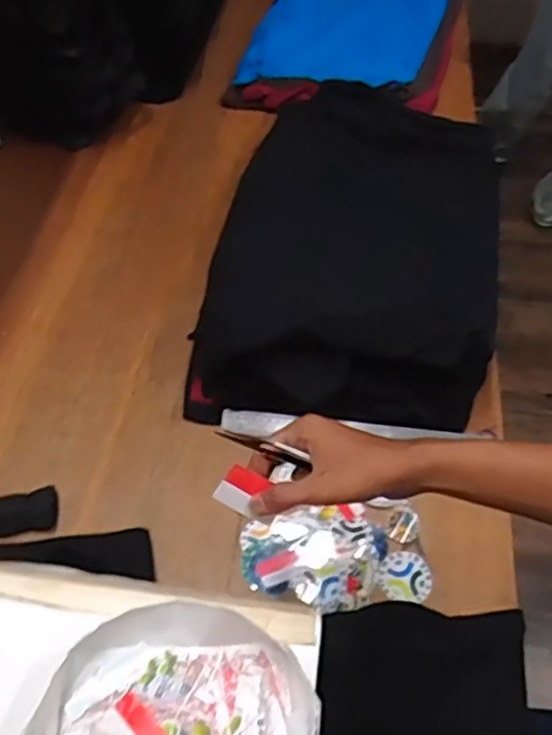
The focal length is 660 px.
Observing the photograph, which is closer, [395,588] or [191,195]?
[395,588]

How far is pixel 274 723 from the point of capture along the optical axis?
49.8 centimetres

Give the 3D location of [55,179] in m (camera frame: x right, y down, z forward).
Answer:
(-0.364, -0.312, 1.100)

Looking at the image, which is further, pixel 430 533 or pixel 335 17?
pixel 335 17

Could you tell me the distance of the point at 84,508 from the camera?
0.771 metres

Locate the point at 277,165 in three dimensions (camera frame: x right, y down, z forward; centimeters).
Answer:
(0.2, -30.7, 100.4)

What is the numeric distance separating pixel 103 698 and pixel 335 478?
0.240 m

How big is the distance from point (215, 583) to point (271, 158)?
619 mm

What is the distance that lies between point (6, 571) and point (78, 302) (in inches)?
18.70

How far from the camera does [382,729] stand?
65.5 centimetres

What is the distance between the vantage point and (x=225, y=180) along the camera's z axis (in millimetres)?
1083

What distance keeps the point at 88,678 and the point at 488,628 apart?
0.404 meters

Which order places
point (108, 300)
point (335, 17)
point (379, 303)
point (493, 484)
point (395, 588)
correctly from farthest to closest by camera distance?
point (335, 17)
point (108, 300)
point (379, 303)
point (395, 588)
point (493, 484)

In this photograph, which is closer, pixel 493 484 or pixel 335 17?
pixel 493 484

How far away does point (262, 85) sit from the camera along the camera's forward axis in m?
1.173

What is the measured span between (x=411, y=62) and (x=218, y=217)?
18.98 inches

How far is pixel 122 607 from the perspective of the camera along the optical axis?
0.544 m

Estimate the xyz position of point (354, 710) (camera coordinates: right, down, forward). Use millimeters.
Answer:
(78, 338, 660)

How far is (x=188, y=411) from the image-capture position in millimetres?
844

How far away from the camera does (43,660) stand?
52.4 cm

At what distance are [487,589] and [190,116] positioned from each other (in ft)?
3.031

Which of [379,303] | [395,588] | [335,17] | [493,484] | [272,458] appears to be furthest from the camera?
[335,17]

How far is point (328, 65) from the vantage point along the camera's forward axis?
115.0 centimetres
